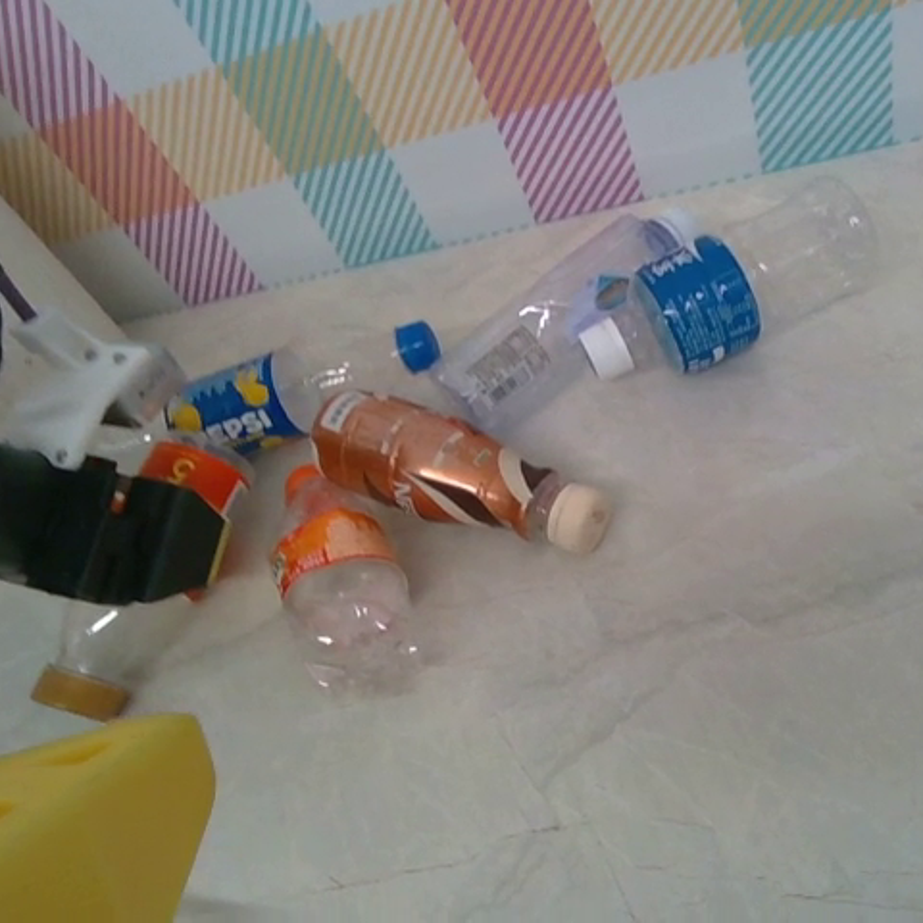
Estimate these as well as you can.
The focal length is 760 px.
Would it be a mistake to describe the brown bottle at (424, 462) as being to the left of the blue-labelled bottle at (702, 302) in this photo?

No

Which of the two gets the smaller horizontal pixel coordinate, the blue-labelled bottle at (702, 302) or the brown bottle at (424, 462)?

The brown bottle

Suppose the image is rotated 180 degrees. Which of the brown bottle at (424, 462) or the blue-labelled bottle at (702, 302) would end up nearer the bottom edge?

The blue-labelled bottle

